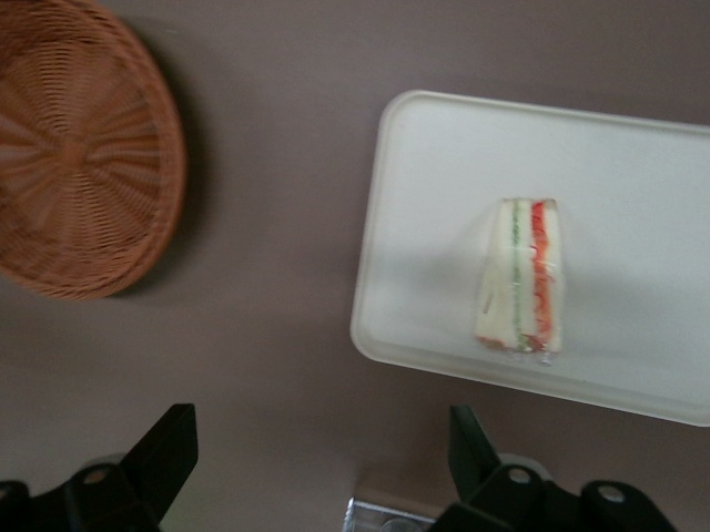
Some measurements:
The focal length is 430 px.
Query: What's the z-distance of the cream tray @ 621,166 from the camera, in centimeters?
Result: About 37.2 centimeters.
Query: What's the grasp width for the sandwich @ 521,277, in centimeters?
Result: The sandwich @ 521,277: about 7.0 centimeters.
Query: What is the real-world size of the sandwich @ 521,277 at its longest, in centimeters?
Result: About 14.8 centimeters.
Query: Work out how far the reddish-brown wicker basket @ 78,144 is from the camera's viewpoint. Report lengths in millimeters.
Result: About 442 millimeters from the camera.
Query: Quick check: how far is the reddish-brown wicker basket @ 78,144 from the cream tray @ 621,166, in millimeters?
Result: About 525 millimeters.
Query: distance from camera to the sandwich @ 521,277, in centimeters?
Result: About 40.9 centimeters.
